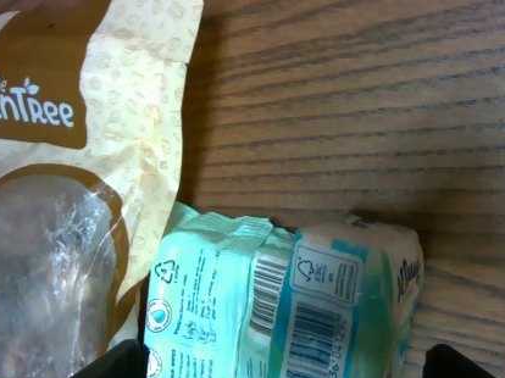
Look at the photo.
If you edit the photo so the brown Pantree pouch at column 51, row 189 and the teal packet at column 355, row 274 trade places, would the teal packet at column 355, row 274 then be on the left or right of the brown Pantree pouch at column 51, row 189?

Left

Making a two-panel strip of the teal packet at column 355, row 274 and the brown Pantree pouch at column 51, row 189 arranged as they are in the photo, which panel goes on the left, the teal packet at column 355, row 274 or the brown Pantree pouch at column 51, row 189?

The brown Pantree pouch

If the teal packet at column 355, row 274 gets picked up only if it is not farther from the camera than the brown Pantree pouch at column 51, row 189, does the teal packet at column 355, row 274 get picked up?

Yes

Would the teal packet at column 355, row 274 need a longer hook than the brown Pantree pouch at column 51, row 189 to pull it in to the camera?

No

